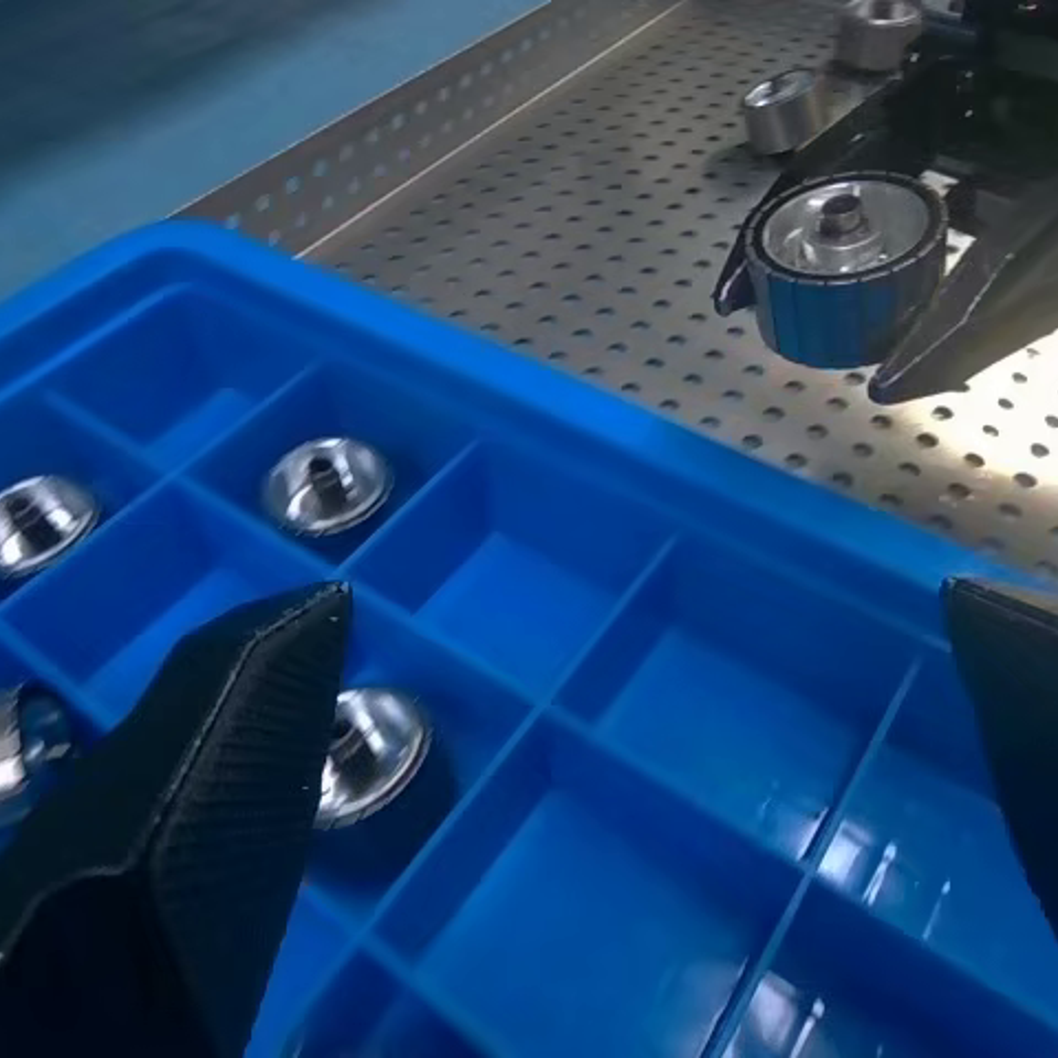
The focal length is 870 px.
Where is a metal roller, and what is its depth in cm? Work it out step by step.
Pixel: (847, 247)
Edge pixels: (750, 278), (942, 263)
Size in the image = sqrt((942 - 750)**2 + (278 - 263)**2) = 193 px
Physical size ~ 3.4 cm
Distance = focal length * physical size / size in the image = 870 * 3.4 / 193 = 15.3 cm
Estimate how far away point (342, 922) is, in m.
0.14
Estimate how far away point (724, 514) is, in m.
0.18
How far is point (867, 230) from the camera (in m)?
0.16
